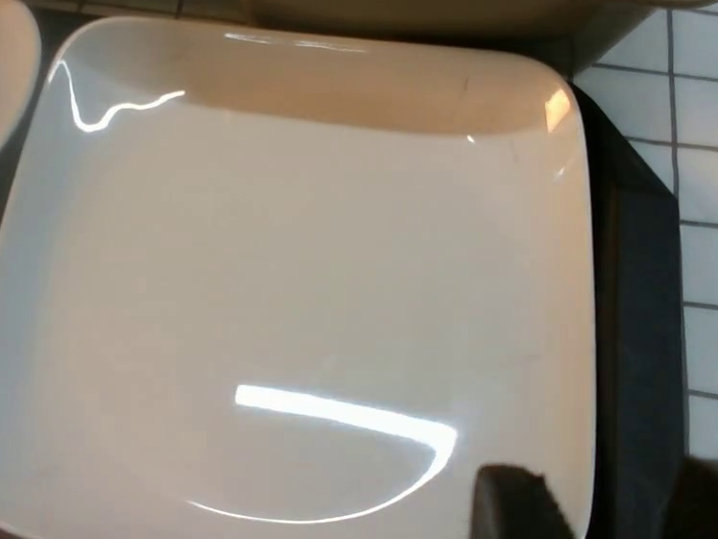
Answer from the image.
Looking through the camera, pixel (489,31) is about 15.4in away.
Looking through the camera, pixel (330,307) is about 14.3in away.
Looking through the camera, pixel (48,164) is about 14.6in away.
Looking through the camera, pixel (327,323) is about 14.2in away.
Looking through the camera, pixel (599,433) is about 13.6in away.
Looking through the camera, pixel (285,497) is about 13.0in away.
